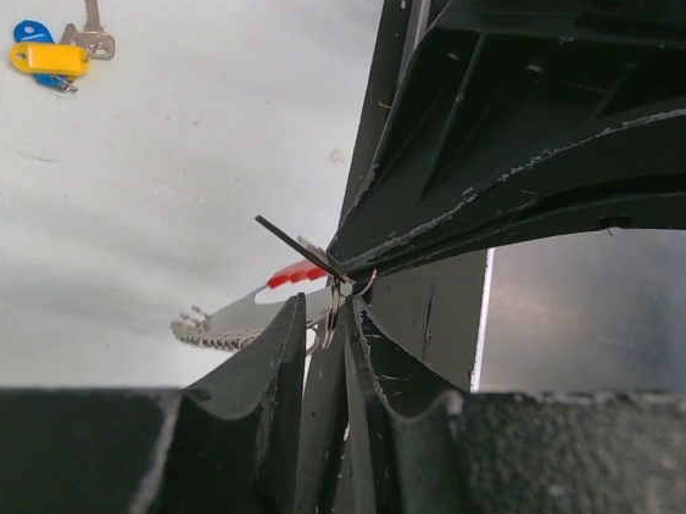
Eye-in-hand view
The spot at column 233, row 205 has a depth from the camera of 36.9cm.
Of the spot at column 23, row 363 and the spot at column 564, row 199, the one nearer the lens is the spot at column 564, row 199.
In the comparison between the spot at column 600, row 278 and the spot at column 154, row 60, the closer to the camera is the spot at column 154, row 60.
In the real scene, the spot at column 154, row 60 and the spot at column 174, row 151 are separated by 7.4cm, point to point.
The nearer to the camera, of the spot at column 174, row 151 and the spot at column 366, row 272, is the spot at column 366, row 272.
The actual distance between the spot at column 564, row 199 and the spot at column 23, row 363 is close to 31.9cm.
